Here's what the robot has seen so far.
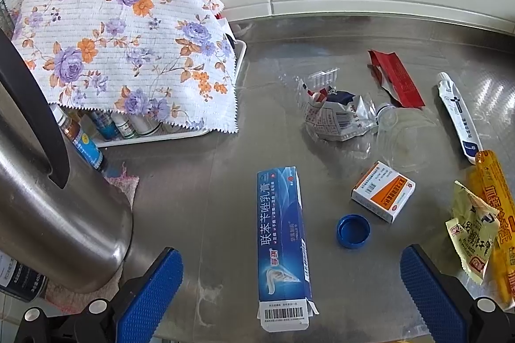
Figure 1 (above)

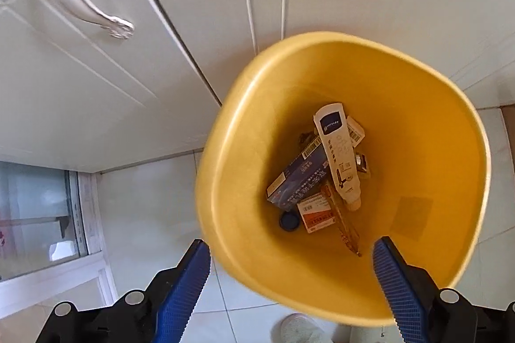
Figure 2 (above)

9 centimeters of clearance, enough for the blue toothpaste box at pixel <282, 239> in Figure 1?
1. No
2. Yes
2.
